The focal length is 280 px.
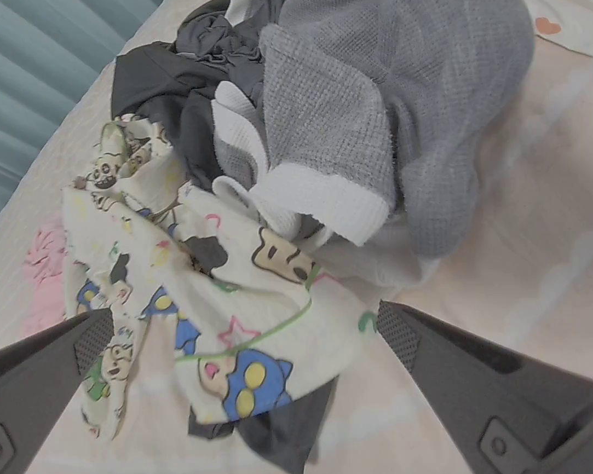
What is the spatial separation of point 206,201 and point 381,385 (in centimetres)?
15.8

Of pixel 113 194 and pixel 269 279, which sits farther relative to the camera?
pixel 113 194

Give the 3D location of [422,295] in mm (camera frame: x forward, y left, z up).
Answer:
(173, -77, -37)

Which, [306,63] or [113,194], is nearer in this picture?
[306,63]

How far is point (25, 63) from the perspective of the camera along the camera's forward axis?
69.6 centimetres

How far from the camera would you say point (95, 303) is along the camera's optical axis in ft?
0.868

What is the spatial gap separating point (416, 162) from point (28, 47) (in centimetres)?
146.2

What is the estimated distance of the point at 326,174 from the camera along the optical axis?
13.4 centimetres

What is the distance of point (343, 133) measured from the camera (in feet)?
0.437

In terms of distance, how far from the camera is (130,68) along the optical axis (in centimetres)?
24.5

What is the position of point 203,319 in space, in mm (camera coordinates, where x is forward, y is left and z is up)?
(155, 50, -48)

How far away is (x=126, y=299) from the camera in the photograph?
21.7 cm

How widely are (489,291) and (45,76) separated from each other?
153.6 centimetres

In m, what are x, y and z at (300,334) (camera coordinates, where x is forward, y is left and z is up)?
(0.148, -0.003, -0.050)

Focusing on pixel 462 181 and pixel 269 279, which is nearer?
pixel 462 181

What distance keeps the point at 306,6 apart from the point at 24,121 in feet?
4.892

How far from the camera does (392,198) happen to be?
4.87 inches

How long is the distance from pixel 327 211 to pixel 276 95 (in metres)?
0.067

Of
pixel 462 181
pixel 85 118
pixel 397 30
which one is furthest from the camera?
pixel 85 118

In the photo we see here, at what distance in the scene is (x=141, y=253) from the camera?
0.654 ft

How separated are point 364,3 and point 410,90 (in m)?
0.094

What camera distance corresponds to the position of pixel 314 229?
149 mm

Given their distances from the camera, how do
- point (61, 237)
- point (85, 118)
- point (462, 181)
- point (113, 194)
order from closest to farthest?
1. point (462, 181)
2. point (113, 194)
3. point (61, 237)
4. point (85, 118)
